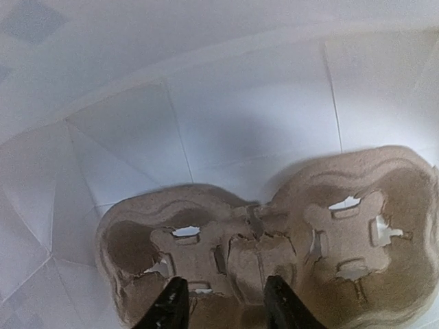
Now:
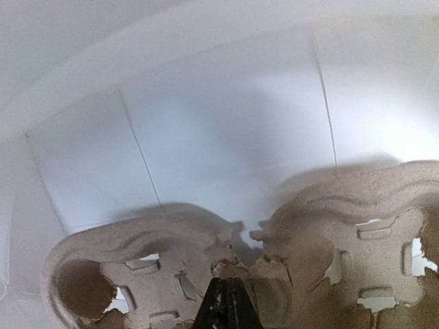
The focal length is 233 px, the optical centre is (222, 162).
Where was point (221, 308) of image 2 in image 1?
on the gripper
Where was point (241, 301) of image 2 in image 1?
on the gripper
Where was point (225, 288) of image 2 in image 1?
on the gripper
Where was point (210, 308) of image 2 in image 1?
on the gripper
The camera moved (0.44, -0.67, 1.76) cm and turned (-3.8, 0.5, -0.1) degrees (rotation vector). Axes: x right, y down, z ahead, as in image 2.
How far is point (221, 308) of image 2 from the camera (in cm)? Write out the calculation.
Same point in image 1: it moves with the camera, so can't triangulate
Estimated depth ~ 7.0 cm
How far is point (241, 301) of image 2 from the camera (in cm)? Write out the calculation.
Same point in image 1: it moves with the camera, so can't triangulate
Estimated depth ~ 7.0 cm
